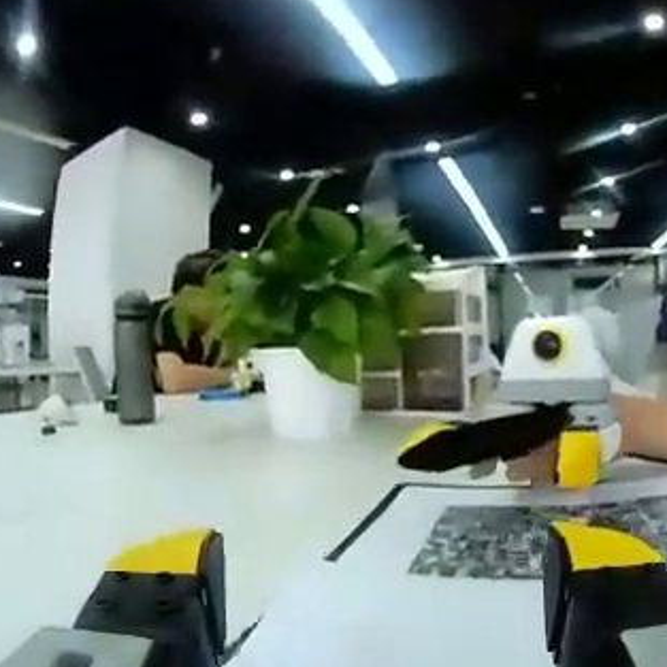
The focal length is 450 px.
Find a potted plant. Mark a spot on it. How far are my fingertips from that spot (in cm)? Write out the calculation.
Where the fingertips would meet: at (368, 500), depth ~ 12.4 cm
Potted plant: at (320, 303), depth ~ 56.0 cm
Ahead = object depth - fingertip depth = 56.0 - 12.4 = 43.6 cm
Right of the fingertips ~ -6.8 cm
Down from the fingertips ~ -7.8 cm
Total distance = sqrt(ahead**2 + right**2 + down**2) = sqrt(43.6**2 + (-6.8)**2 + (-7.8)**2) = 44.8 cm
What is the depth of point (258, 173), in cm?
454.9
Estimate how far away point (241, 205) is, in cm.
471.5
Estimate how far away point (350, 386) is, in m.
0.644
